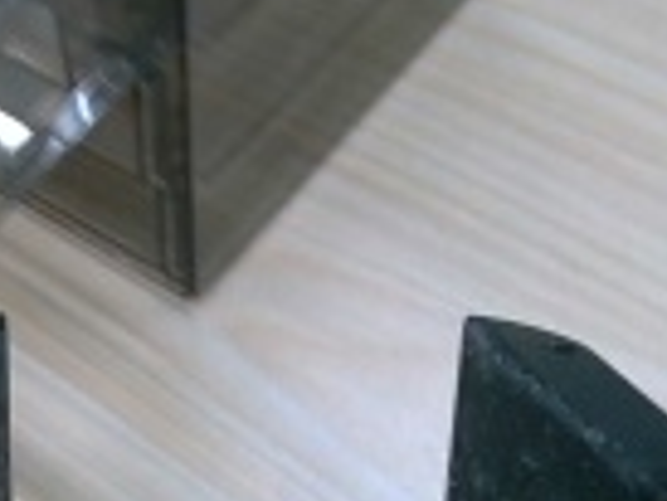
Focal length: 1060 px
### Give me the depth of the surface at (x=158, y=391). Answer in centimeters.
About 21.6 centimeters from the camera.

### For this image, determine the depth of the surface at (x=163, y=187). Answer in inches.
It's roughly 8.0 inches from the lens.

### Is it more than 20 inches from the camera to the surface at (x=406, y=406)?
no

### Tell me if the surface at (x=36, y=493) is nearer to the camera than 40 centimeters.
yes

